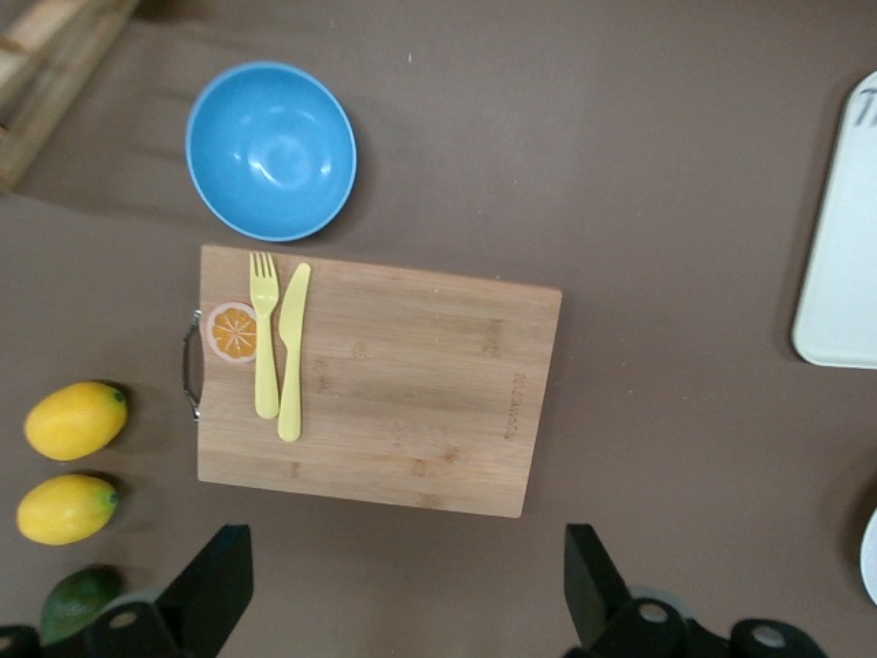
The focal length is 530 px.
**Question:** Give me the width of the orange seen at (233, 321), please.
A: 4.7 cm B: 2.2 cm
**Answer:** A

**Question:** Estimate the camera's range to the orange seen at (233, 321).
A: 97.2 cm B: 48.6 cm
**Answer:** B

